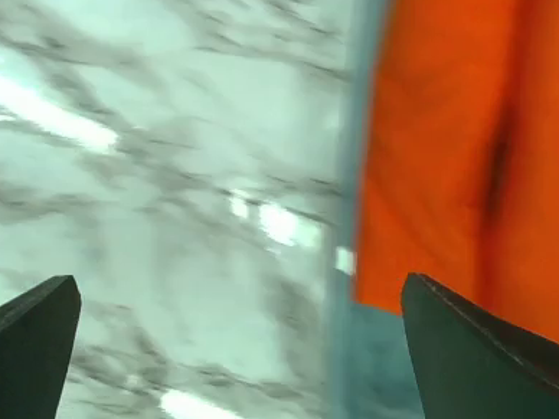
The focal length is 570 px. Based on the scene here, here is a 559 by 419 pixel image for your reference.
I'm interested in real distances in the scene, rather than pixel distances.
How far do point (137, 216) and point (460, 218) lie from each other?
20.1 cm

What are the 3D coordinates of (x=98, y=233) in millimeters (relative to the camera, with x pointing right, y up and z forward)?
(-119, -16, 367)

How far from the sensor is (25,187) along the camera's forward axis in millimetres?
361

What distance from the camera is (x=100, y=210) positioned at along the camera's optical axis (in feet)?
1.203

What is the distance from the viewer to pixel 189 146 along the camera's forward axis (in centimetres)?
37.2

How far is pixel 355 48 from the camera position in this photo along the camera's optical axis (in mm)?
383

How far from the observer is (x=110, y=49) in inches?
14.34

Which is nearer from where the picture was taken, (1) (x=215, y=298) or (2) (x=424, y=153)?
(2) (x=424, y=153)

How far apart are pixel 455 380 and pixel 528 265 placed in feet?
0.704

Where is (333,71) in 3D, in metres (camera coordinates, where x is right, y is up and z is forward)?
(0.036, 0.093, 0.381)

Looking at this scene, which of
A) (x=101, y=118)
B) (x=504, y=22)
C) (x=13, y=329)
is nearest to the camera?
(x=13, y=329)

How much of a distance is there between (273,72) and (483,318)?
292mm

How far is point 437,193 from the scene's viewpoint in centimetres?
32.5

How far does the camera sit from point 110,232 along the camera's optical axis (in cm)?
36.8

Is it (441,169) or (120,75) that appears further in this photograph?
(120,75)

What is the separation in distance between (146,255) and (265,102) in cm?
12.8

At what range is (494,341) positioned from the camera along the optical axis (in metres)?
0.097
